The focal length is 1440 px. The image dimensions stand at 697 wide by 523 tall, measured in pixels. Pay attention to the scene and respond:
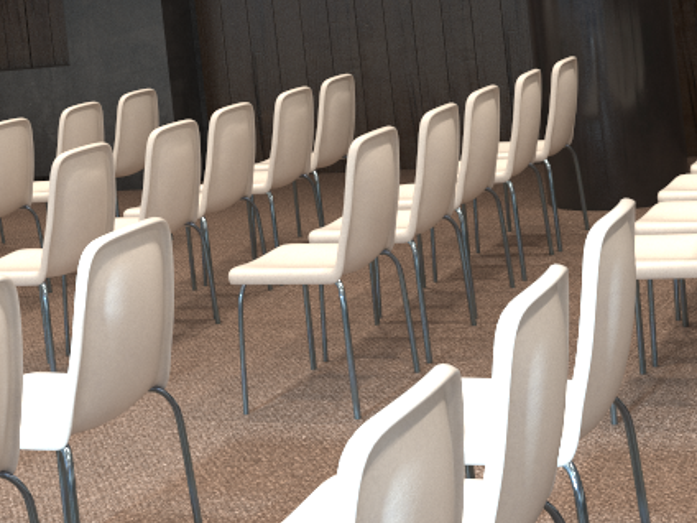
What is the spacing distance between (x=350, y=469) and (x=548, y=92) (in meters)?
6.36

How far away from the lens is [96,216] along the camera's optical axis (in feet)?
17.7

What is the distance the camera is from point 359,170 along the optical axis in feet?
15.5

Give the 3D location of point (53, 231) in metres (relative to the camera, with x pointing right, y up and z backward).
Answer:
(-1.06, 0.11, -5.24)

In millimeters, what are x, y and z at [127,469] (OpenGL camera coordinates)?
(-674, -619, -4557)

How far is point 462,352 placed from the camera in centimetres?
543

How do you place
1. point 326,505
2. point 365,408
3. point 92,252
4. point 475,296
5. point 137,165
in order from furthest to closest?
point 137,165
point 475,296
point 365,408
point 92,252
point 326,505

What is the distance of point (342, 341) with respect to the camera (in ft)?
18.9

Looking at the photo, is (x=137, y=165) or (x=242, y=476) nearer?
(x=242, y=476)

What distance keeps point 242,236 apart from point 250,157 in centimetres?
170

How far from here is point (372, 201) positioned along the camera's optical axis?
4.79m

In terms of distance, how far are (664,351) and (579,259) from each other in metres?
1.62

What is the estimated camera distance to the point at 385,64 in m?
10.1

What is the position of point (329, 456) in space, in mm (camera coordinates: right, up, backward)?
(-58, -568, -4480)

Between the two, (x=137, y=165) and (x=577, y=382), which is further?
(x=137, y=165)

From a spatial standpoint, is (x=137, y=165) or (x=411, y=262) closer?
(x=411, y=262)

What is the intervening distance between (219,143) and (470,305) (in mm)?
1351

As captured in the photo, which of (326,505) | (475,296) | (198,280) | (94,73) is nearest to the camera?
(326,505)

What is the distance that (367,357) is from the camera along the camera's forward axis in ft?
18.1

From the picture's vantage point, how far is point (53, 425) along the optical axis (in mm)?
3412

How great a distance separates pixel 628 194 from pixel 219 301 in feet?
8.00

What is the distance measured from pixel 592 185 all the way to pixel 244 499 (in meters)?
4.14

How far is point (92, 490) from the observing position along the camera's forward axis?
440cm
